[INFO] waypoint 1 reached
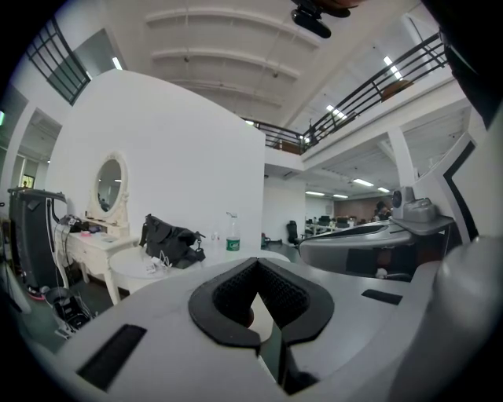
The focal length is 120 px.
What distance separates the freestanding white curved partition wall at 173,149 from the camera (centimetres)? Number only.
101.9
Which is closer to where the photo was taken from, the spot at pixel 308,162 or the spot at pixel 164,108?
spot at pixel 164,108
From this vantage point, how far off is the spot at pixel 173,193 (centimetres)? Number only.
99.3
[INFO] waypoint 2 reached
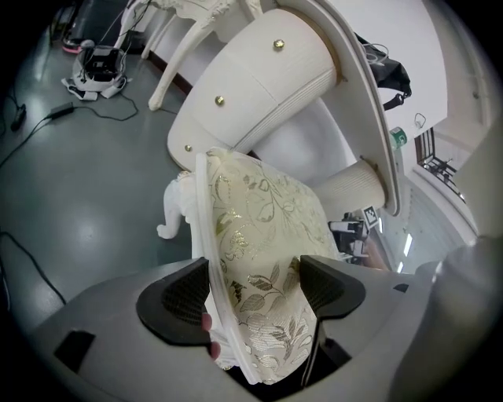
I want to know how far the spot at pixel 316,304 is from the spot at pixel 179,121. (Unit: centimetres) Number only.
61.1
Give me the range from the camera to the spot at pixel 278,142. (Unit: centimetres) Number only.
87.3
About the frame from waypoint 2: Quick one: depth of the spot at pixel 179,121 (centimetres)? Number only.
37.4
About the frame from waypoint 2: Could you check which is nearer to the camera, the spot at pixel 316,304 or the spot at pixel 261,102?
spot at pixel 316,304
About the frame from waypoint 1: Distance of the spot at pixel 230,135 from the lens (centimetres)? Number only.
121.2
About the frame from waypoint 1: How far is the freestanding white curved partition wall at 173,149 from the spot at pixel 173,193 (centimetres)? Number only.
45.9
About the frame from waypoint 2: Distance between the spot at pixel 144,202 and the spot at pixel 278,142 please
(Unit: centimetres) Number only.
90.7
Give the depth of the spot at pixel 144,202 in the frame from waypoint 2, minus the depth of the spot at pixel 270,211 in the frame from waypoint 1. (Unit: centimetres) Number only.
-380.3
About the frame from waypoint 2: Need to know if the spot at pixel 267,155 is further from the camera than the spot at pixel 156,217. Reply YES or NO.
YES
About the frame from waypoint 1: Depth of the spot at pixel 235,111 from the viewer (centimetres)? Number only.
427.3
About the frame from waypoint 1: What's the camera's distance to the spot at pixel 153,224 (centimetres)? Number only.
63.3
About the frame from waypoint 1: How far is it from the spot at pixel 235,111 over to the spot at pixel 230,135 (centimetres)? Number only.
431.3
